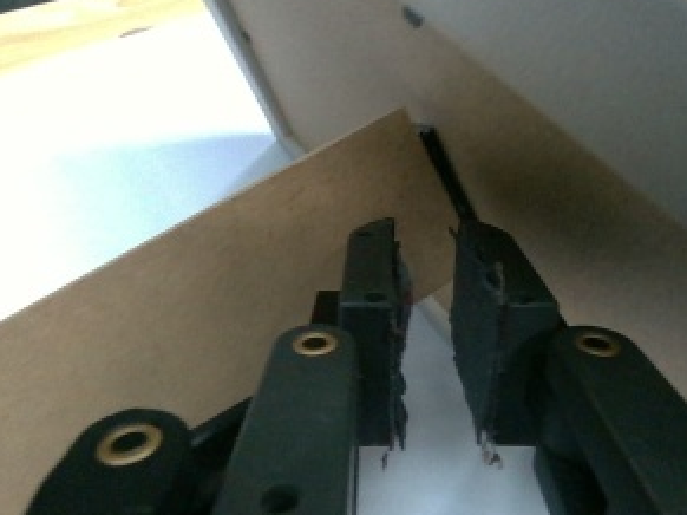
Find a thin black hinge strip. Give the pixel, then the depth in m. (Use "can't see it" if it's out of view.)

(447, 178), 0.142 m

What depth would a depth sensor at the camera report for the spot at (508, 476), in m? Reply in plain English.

From where the picture was taken, the spot at (508, 476) is about 0.195 m away.

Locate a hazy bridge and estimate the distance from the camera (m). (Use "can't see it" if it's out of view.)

can't see it

